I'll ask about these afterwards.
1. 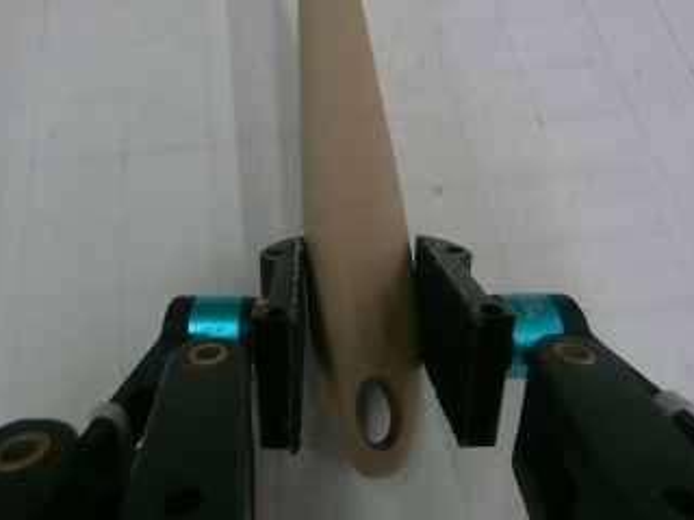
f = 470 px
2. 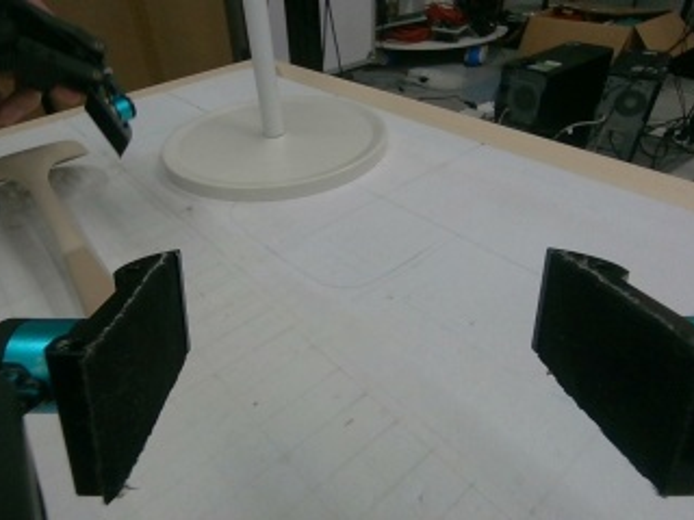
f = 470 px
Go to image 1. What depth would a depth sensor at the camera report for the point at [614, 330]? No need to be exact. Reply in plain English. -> About 5 inches.
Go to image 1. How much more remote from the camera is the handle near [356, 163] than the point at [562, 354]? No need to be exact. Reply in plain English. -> Just about 1 inch.
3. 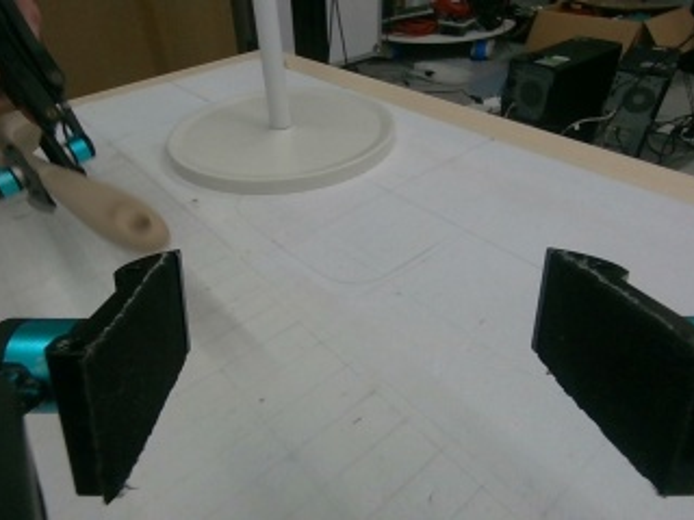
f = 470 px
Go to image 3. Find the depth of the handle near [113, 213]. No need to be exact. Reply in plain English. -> Roughly 8 inches.
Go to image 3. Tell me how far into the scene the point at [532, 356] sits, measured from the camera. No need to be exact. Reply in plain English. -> 9 inches or so.
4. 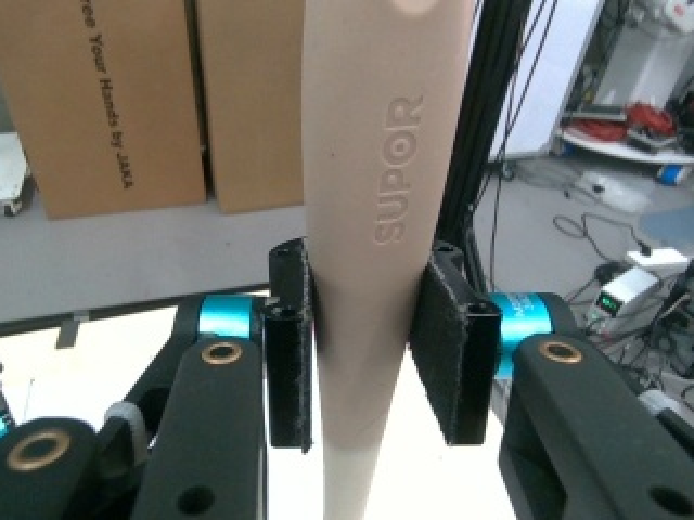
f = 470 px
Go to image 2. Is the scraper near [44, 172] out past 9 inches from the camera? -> yes
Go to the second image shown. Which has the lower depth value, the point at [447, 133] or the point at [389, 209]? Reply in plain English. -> The point at [389, 209] is the nearer one.
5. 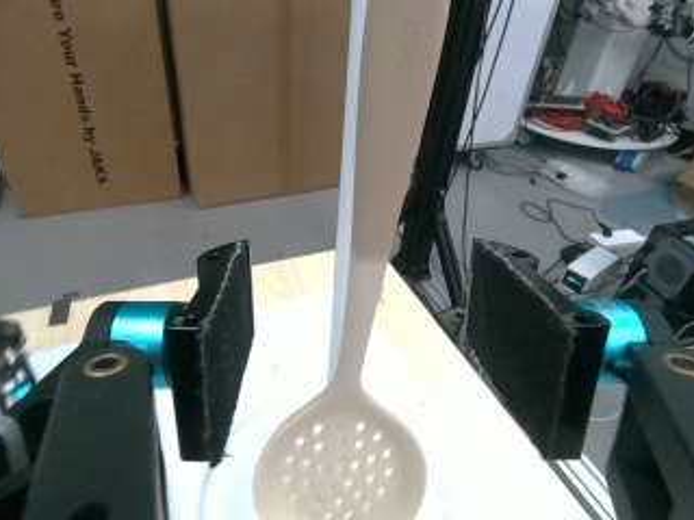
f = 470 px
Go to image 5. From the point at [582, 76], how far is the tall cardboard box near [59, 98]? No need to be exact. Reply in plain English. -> I'd say 100 inches.
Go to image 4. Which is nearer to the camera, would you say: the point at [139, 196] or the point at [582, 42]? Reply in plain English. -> The point at [139, 196] is nearer the lens.
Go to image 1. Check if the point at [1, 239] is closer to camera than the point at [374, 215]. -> no
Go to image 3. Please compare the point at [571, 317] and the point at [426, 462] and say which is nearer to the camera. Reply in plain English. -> The point at [571, 317] sits closer.
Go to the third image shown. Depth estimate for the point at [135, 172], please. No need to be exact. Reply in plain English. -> I'd estimate 16 inches.
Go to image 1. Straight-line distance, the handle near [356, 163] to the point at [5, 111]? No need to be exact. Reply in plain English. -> approx 4 inches
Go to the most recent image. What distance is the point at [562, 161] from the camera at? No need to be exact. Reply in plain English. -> About 101 inches.
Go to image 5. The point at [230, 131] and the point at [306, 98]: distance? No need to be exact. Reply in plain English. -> approx 13 inches
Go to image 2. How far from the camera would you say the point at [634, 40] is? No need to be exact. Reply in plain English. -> About 81 inches from the camera.
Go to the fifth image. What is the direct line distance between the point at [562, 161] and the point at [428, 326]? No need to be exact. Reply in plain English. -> I'd say 90 inches.
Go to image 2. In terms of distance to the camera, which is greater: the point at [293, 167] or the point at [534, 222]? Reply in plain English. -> The point at [293, 167], it's more distant.
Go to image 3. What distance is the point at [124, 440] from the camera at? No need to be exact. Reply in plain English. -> 3 inches.
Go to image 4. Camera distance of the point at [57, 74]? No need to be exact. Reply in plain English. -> Somewhere near 58 inches.
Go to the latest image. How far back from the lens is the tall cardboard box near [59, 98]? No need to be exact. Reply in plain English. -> Roughly 61 inches from the viewpoint.
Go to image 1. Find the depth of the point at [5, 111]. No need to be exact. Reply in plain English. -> Looks like 5 inches.
